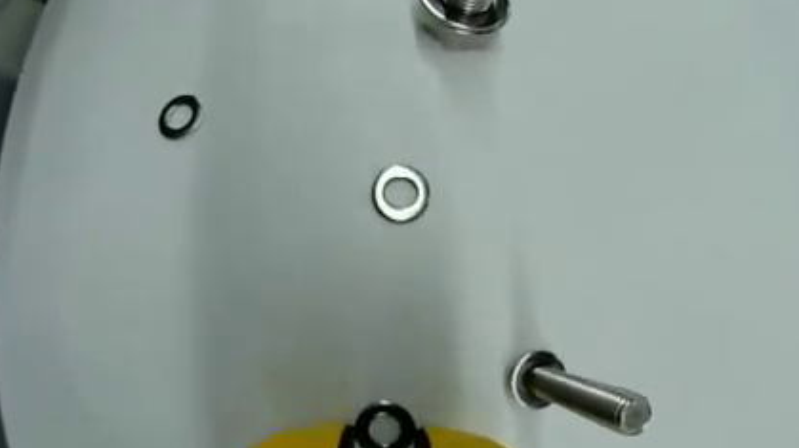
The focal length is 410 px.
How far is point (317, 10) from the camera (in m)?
0.144
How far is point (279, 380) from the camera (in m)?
0.123
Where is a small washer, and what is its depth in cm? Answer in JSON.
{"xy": [367, 416], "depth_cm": 12.1}
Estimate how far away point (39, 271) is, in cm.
13.0
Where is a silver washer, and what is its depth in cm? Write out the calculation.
Pixel: (397, 214)
Opposite edges: (380, 173), (421, 214)
Apparent span = √((421 - 380)² + (214 - 173)²) = 58 px
True span ≈ 1.9 cm
Depth = focal length × true span / apparent span = 410 × 1.9 / 58 = 13.4 cm
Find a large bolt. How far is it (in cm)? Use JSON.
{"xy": [464, 4], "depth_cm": 12.3}
